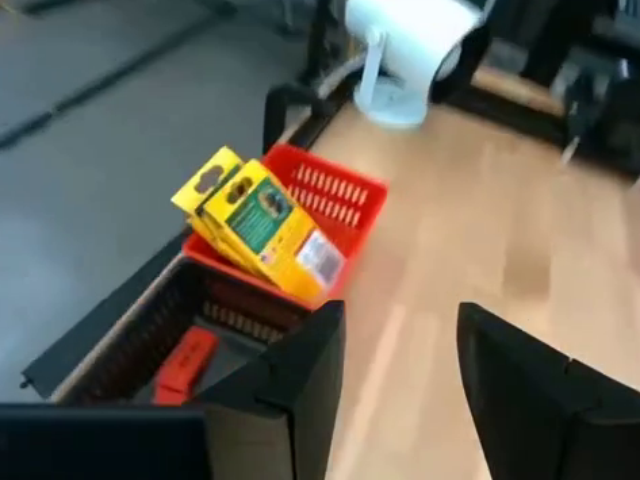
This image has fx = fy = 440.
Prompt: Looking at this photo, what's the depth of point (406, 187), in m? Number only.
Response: 0.491

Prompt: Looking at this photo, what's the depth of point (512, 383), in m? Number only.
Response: 0.072

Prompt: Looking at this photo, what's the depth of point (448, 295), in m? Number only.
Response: 0.393

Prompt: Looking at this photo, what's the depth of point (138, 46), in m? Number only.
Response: 2.364

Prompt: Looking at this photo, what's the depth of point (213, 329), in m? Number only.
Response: 0.338

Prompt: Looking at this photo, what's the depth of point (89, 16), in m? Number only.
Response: 2.502

